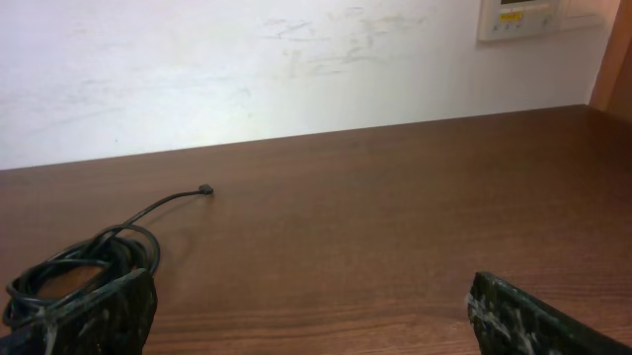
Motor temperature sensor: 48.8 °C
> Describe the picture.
A coiled black cable lies at the left of a mostly bare brown surface, with a scuffed white wall and part of a white device behind it and two dark gripper fingers at the lower edges.
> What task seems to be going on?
The gripper may be about to pick up or move the coiled black cable, though the task isn't clear.
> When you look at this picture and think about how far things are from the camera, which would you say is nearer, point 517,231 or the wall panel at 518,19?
point 517,231
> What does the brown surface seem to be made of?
Wood or wood-look laminate.
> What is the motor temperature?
The motor temperature is 48.8 °C.
